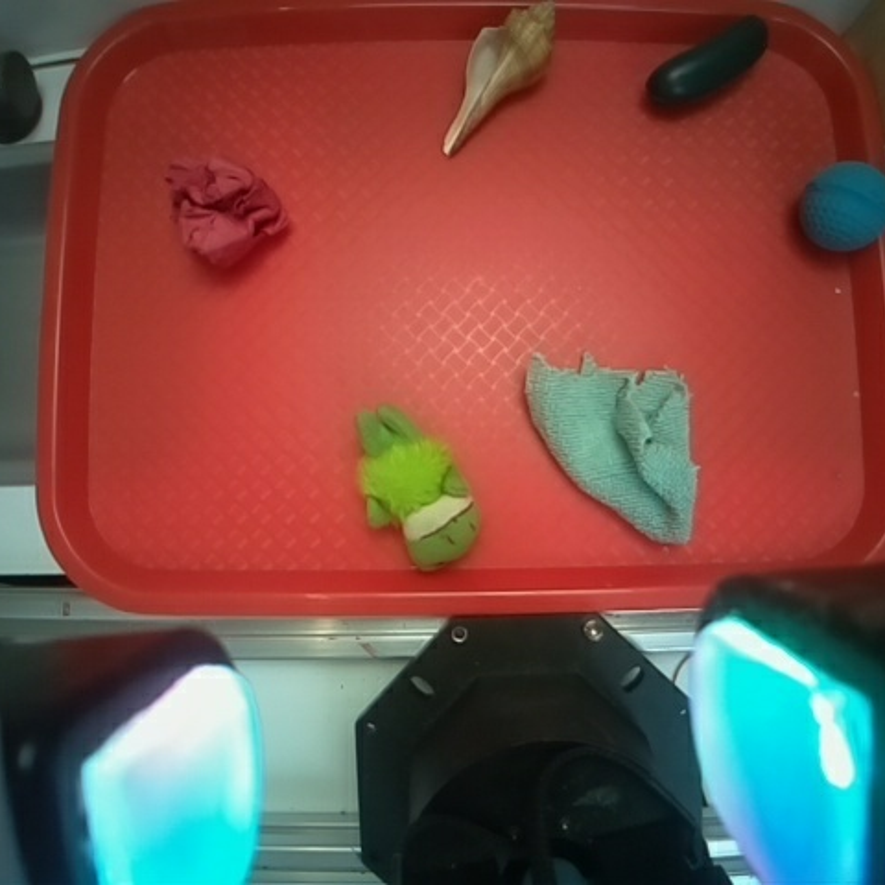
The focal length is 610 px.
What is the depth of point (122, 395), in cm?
28.5
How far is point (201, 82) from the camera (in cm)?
29.5
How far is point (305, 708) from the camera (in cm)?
28.0
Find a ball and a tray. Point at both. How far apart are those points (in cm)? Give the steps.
Ball: at (843, 205), depth ~ 26.3 cm
Tray: at (384, 297), depth ~ 29.1 cm
Offset across the image ~ 21.3 cm
Depth offset = 29.1 - 26.3 = 2.8 cm
Distance = sqrt(offset across the image**2 + depth offset**2) = sqrt(21.3**2 + 2.8**2) = 21.5 cm
